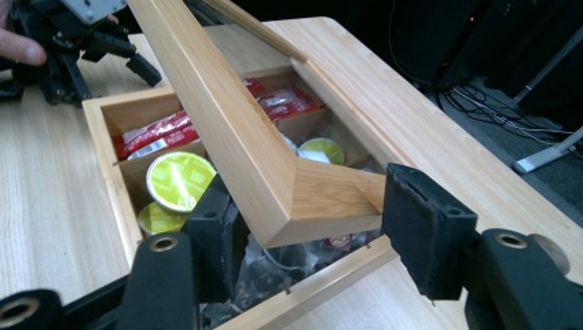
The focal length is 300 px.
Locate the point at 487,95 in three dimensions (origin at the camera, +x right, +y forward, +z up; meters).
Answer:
(1.228, 1.855, 0.434)

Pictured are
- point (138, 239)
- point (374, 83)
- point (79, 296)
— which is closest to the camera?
point (138, 239)

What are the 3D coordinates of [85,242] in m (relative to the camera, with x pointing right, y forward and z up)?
(-0.174, 0.252, -0.066)

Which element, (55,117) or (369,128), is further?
(55,117)

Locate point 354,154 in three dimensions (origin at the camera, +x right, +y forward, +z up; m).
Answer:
(0.063, 0.299, 0.010)

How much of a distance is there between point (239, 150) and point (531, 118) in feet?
7.392

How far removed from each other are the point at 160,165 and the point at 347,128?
0.177 meters

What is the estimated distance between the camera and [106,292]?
0.197 feet

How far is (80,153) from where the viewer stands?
30.5 centimetres

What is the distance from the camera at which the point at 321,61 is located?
509 mm

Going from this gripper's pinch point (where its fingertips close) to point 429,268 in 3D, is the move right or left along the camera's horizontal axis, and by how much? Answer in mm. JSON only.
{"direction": "right", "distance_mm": 25}

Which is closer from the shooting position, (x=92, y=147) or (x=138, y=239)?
(x=138, y=239)

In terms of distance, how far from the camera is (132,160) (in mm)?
226

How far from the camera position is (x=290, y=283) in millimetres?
201

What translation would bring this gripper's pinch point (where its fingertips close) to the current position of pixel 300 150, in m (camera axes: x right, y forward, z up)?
(0.000, 0.174, 0.020)

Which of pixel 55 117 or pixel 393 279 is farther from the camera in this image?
pixel 55 117

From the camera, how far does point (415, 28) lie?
1.458 meters

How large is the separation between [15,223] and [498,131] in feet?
6.443

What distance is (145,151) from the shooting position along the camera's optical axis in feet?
0.843

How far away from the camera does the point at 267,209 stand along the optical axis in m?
0.075

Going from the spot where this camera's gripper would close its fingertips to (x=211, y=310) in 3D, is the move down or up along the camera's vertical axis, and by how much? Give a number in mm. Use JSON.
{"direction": "down", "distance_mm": 81}

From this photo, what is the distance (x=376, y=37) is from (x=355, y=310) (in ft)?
5.209

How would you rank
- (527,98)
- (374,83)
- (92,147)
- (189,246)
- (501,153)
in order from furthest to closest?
1. (527,98)
2. (501,153)
3. (374,83)
4. (92,147)
5. (189,246)

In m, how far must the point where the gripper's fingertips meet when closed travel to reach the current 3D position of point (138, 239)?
0.136

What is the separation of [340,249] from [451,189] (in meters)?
0.221

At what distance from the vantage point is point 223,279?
0.238 ft

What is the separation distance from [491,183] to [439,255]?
40.4cm
